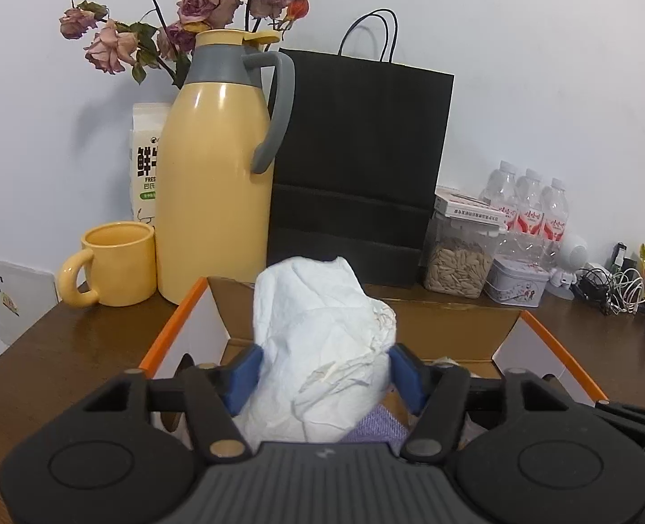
1. Could you estimate how far the point at (x=381, y=173) is from the camera? A rough figure will do.
0.46 meters
2. Which of these is closer to the viewer: the point at (x=138, y=216) or the point at (x=205, y=444)?
The point at (x=205, y=444)
3. Find the real distance, not the image one, between the point at (x=560, y=163) and the point at (x=205, y=444). A rough figure will do.
0.74 meters
4. What's the z-distance of the point at (x=560, y=163) from the camera? A rough figure will do.
0.54 meters
5. Tell me how far into the scene the point at (x=421, y=277) sits, measured from the camera. A rough figure will do.
0.53 meters
6. Tell me the distance between the camera and the point at (x=516, y=161). A rough figure will do.
0.54 meters
7. I need to know if the point at (x=148, y=15) is closer than 0.83 meters to the camera. Yes or no?
Yes
8. How far does the point at (x=516, y=161) sit from the point at (x=148, y=15)? A rough figure will do.
0.77 meters
